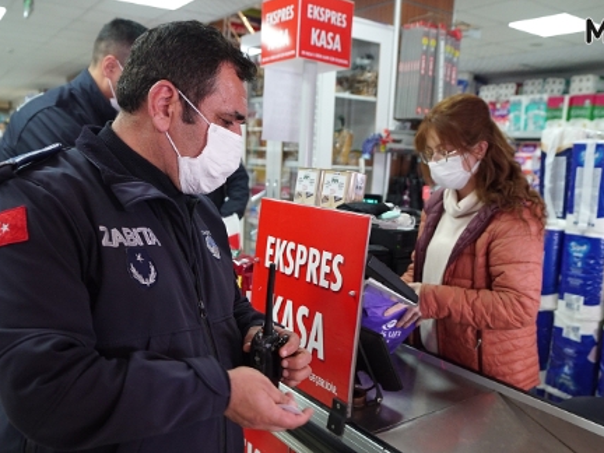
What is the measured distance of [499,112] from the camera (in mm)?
8580

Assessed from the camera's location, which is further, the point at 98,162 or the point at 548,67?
the point at 548,67

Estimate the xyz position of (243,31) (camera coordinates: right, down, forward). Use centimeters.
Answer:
(-77, -264, 685)

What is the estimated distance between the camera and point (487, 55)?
8.67 meters

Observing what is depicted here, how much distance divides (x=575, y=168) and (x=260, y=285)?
7.93 ft

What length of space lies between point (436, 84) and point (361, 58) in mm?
695

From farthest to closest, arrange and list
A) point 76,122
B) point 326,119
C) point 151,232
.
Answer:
point 326,119 → point 76,122 → point 151,232

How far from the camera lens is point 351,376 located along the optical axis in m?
1.24

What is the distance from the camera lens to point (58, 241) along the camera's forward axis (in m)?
0.82

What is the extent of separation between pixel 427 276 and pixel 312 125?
5.11ft

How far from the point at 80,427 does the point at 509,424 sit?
1044 millimetres

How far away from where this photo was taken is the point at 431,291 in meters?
1.57

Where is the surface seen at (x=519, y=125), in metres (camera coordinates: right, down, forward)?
(3.63, -1.69, 8.13)

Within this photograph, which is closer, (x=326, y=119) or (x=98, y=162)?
(x=98, y=162)

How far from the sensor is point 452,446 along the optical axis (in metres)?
1.20

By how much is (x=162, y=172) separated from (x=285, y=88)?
219 centimetres

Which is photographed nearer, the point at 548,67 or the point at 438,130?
the point at 438,130

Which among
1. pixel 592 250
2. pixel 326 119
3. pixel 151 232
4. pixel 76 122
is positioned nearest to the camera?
pixel 151 232

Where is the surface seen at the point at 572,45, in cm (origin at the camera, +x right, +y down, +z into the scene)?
(416, -279, 744)

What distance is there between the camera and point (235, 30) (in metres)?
6.71

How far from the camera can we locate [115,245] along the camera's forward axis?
2.88ft

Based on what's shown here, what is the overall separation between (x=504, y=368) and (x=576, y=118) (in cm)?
751

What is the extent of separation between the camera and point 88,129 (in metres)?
1.03
